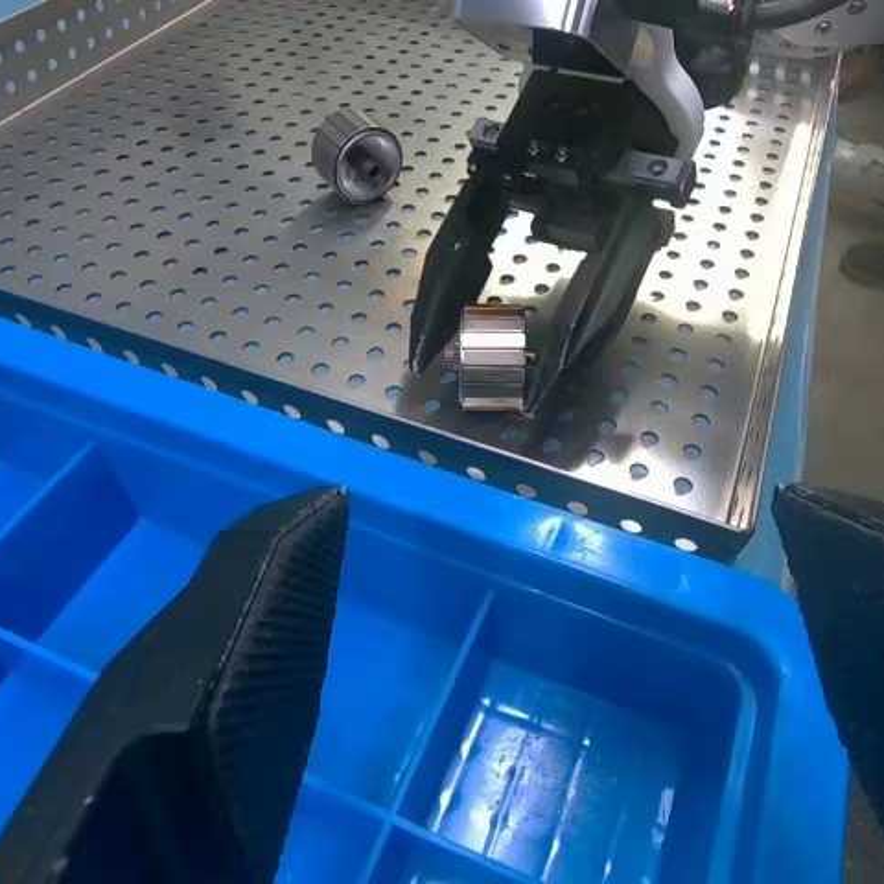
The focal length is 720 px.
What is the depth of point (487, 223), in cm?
25.3
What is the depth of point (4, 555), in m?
0.166
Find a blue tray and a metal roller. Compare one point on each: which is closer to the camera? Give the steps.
Blue tray: at (568, 698), depth ≈ 17.5 cm
Metal roller: at (356, 151), depth ≈ 32.0 cm
Depths: 17.5 < 32.0
Closer: blue tray
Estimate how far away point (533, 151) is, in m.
0.228
